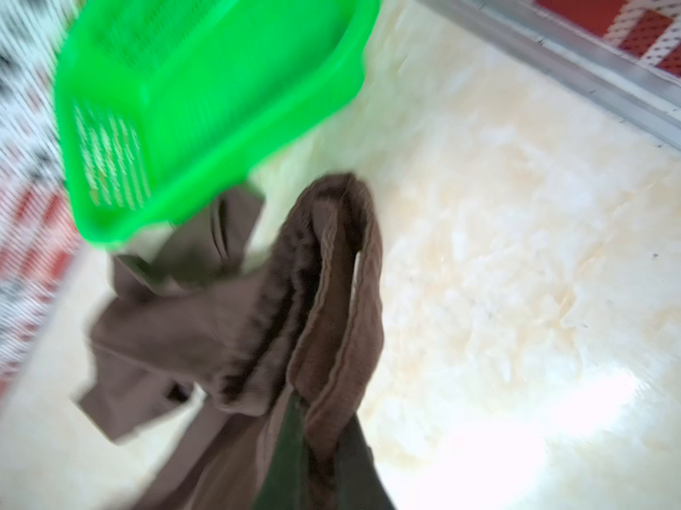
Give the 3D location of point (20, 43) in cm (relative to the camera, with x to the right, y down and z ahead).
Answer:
(-37.3, -23.0, 29.7)

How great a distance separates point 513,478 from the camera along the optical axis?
23.3 cm

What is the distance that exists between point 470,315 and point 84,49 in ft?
1.70

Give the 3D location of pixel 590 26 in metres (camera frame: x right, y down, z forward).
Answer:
(0.209, -0.180, 0.259)

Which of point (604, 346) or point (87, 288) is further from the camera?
point (87, 288)

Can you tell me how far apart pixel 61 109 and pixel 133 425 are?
15.99 inches

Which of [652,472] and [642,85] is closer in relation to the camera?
[652,472]

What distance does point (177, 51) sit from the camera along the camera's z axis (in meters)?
0.38

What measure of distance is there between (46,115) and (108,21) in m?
0.15

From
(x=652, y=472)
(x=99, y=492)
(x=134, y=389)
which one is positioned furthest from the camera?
(x=99, y=492)

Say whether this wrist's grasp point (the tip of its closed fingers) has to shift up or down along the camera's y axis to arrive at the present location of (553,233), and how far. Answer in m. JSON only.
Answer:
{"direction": "up", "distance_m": 0.065}

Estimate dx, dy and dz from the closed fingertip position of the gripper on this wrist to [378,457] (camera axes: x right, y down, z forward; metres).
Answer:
(0.042, 0.125, 0.175)

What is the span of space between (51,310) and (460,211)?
30.63 inches

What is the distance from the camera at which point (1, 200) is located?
37.6 cm

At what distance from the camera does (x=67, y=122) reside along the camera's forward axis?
326mm

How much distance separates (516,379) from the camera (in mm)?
235

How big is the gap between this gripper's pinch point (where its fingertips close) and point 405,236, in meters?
0.20

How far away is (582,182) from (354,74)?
19.7cm

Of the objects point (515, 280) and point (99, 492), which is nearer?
point (515, 280)

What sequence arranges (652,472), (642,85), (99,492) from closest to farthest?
(652,472) < (642,85) < (99,492)

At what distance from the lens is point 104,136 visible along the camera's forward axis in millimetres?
356

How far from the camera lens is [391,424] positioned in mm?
267

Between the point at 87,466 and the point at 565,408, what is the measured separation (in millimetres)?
654

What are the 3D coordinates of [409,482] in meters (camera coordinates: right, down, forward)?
(0.059, 0.186, 0.259)

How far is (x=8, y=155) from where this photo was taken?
0.35 m

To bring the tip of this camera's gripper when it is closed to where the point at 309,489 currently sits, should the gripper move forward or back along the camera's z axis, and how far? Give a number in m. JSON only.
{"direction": "back", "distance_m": 0.031}

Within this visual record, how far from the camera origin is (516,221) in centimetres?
23.9
